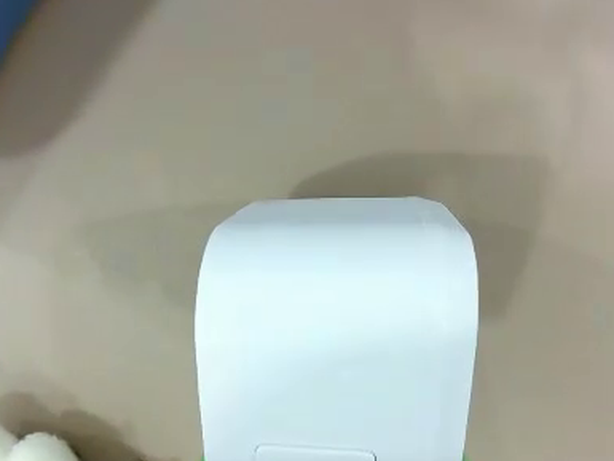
- How far away does the surface at (133, 82) sit from the point where this was shot?
1) 0.075 m
2) 0.336 m
3) 0.159 m
- 3
- What's the depth of the surface at (523, 107) in this frame?
1) 0.384 m
2) 0.149 m
3) 0.616 m
4) 0.239 m
- 2
- Report the depth value at the surface at (555, 0).
1) 0.143 m
2) 0.096 m
- 1
- How far is the surface at (176, 330) from me, looking through this camera?
1) 0.104 m
2) 0.170 m
- 2
- The surface at (555, 0) and the surface at (498, 88): distance?
1) 0.032 m
2) 0.053 m
- 1
- Please verify whether the lens is less than 0.11 m from the surface at (499, 276).
1) Yes
2) No
- 2
- Tell me the distance from the viewpoint to the surface at (107, 161).
1) 0.307 m
2) 0.578 m
3) 0.163 m
- 3
